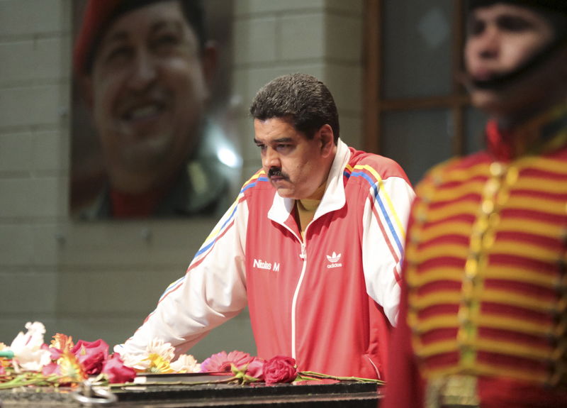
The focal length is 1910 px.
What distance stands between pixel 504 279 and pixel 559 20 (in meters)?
0.33

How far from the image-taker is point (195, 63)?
10086 mm

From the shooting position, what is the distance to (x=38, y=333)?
169 inches

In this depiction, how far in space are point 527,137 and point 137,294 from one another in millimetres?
7994

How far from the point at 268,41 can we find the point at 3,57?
2044 millimetres

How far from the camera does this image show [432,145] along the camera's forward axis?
960 centimetres

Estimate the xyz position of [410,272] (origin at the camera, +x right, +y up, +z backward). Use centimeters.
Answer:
(18, -9, -266)

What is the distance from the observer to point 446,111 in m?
9.55

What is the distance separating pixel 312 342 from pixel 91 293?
18.8 feet

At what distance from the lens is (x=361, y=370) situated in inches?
193

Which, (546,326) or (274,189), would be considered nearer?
(546,326)

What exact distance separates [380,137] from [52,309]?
89.1 inches

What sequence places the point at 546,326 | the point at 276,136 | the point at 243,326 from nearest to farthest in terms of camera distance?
1. the point at 546,326
2. the point at 276,136
3. the point at 243,326

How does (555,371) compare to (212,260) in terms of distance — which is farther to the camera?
(212,260)

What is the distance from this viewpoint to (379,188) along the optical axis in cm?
504

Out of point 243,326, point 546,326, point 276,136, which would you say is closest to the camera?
point 546,326

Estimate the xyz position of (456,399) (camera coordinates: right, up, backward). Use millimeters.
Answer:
(222, -250, -2453)

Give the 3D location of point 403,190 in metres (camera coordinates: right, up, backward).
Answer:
(0.31, 0.04, -4.98)

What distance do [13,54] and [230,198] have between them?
1904mm

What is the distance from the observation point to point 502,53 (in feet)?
8.00

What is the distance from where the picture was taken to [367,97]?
32.1ft

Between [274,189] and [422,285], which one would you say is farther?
[274,189]

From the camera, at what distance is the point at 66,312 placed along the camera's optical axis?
1070 centimetres
